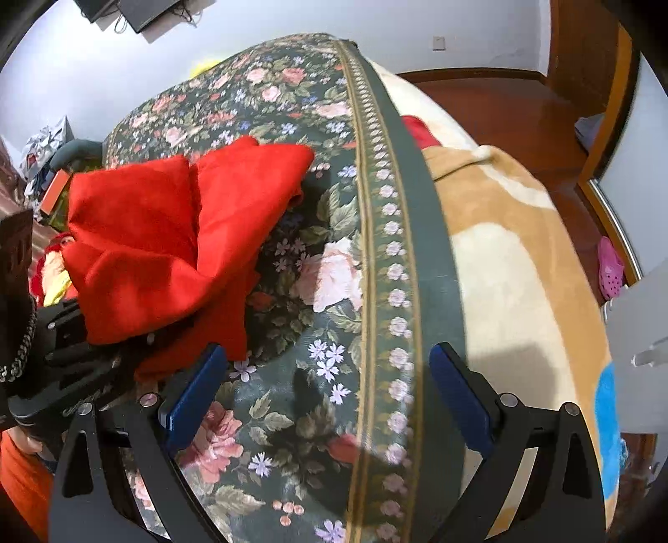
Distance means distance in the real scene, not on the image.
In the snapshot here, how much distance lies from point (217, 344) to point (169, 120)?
2.087 feet

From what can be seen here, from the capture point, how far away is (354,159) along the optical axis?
23.6 cm

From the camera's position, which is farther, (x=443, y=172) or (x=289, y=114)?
(x=289, y=114)

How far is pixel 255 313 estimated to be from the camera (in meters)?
0.190

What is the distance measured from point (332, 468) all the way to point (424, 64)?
1706mm

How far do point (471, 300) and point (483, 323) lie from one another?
0.64 inches

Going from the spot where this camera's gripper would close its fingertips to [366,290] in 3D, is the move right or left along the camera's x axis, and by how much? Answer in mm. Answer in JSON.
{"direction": "right", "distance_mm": 26}

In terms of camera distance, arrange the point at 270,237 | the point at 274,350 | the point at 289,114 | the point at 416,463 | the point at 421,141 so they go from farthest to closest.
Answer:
the point at 289,114
the point at 421,141
the point at 270,237
the point at 274,350
the point at 416,463

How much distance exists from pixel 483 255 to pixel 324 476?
0.559 ft

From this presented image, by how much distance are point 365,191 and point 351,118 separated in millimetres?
167

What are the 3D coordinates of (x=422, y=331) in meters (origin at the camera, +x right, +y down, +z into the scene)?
(0.057, 0.033, 0.143)

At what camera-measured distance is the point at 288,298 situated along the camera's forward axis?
190mm

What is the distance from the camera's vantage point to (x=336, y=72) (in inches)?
14.41

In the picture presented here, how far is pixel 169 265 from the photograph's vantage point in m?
0.120

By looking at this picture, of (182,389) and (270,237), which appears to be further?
(270,237)

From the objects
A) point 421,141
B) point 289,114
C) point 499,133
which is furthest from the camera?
point 499,133

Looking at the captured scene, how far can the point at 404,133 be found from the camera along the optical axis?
23.6cm

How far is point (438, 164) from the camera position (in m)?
0.192

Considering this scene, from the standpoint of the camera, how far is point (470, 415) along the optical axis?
6.8cm

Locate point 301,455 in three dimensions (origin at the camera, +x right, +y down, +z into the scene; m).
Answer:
(-0.015, 0.107, 0.126)

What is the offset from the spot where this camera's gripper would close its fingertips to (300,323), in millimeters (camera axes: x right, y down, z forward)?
(-19, -4, 49)

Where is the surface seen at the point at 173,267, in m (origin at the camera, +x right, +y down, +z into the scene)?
(-0.083, -0.004, 0.121)

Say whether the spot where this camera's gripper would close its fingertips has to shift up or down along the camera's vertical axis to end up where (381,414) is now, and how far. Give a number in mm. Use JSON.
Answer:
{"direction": "down", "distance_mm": 43}

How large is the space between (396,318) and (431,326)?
23mm

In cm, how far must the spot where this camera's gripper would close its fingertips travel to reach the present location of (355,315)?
4.3

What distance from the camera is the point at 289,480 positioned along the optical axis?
11.7 cm

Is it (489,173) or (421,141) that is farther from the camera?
(421,141)
